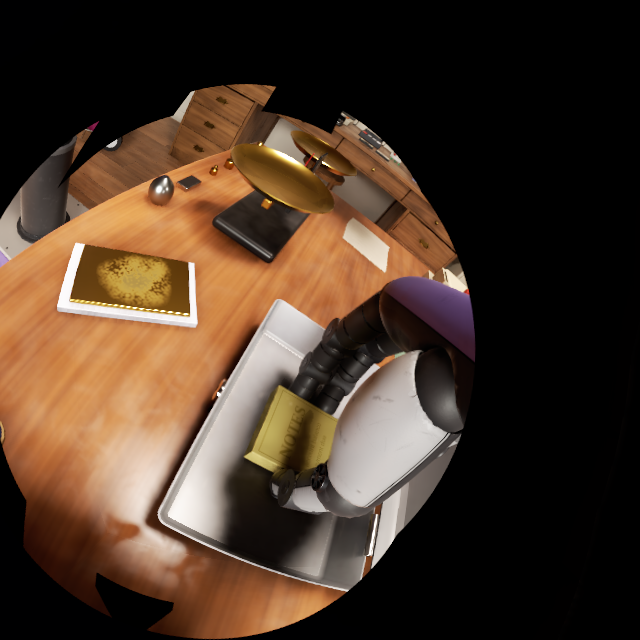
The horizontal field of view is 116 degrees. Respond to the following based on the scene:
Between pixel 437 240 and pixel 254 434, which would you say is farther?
pixel 437 240

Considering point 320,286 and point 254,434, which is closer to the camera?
point 254,434

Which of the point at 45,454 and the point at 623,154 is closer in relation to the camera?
the point at 623,154

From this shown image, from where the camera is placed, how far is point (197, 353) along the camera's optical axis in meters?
0.302

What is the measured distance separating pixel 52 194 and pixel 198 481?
3.043ft

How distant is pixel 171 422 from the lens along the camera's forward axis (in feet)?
0.805

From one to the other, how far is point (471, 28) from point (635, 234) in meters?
0.032

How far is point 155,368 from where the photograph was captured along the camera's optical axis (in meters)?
0.265

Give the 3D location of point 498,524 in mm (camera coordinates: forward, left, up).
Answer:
(17, -13, -15)

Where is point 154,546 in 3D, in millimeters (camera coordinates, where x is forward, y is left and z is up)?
(173, 126, -172)

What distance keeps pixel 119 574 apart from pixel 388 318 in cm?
26.8

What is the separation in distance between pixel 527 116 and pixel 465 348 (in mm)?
104

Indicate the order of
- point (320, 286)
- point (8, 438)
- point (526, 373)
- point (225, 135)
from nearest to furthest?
point (526, 373), point (8, 438), point (320, 286), point (225, 135)

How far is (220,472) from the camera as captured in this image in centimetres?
24.0

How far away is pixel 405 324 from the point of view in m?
0.163

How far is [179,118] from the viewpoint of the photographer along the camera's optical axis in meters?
2.210

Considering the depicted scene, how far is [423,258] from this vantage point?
1.922 m

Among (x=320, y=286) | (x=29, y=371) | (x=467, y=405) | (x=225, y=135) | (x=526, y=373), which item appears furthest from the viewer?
(x=225, y=135)

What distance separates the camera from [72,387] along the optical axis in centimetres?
20.5

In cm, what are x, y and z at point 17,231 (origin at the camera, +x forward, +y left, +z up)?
(64.9, 97.3, 28.5)

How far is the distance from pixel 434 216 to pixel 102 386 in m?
1.871

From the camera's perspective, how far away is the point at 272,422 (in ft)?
0.872

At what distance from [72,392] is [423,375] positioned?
0.266m
